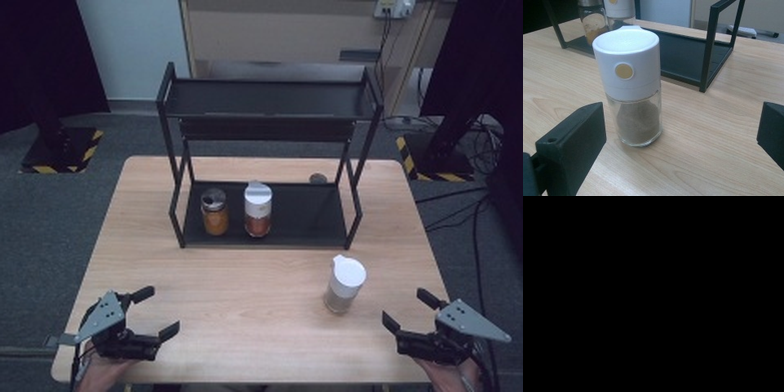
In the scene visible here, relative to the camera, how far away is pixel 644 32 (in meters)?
0.179

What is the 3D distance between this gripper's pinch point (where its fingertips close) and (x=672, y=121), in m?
0.160

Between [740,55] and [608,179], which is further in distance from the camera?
[740,55]

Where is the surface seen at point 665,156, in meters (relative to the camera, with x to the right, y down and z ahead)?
(0.015, 0.074, 0.223)

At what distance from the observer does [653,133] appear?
0.224m

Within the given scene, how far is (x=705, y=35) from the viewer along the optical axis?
0.540 metres

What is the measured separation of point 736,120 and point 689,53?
22.3 centimetres

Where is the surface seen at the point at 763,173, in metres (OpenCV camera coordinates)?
(0.128, 0.088, 0.196)

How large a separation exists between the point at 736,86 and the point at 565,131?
32.6 centimetres

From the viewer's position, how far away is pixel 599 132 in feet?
0.285

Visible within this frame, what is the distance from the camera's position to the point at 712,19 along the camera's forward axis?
0.229m

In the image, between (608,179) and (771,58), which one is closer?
(608,179)

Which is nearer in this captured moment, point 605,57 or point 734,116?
point 605,57

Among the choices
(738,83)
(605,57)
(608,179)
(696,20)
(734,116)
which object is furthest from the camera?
(696,20)

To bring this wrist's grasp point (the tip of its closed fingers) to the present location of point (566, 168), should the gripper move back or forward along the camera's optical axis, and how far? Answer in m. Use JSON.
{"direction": "back", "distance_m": 0.050}

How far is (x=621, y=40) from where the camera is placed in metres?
0.165

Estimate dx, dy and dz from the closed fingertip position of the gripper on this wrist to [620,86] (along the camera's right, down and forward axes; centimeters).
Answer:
(-4.8, -1.9, 5.8)

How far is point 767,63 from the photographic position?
39.4cm

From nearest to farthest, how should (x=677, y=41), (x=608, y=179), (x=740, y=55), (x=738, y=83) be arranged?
(x=608, y=179), (x=738, y=83), (x=740, y=55), (x=677, y=41)

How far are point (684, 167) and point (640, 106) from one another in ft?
0.302

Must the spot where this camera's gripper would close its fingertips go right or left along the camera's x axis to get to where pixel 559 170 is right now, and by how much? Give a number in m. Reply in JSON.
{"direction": "left", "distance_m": 0.048}

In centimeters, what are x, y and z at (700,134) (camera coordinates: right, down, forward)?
(6.7, 5.1, 24.6)

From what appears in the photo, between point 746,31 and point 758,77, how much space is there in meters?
1.989

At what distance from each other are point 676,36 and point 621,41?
38.1cm

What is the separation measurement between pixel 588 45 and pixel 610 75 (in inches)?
14.40

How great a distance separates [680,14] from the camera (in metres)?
1.736

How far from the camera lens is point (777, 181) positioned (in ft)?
0.618
